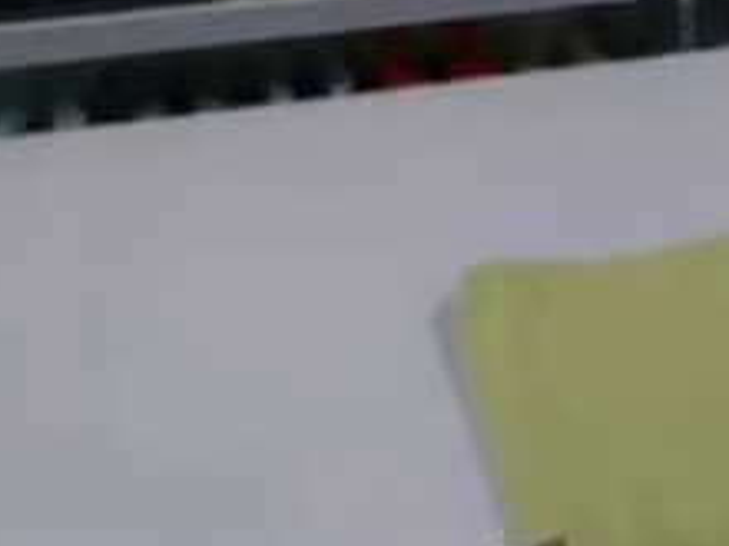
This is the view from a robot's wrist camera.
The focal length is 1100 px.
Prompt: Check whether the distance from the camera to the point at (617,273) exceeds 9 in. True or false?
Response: True.

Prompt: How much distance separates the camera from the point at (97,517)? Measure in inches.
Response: It's 14.4 in away.

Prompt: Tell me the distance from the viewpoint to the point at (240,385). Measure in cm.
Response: Estimated at 41.7 cm.

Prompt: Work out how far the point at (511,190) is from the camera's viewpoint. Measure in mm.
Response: I'd estimate 522 mm.

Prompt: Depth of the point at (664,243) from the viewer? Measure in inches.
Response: Roughly 18.1 in.

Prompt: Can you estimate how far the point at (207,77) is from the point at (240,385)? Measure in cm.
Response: Looks like 100.3 cm.

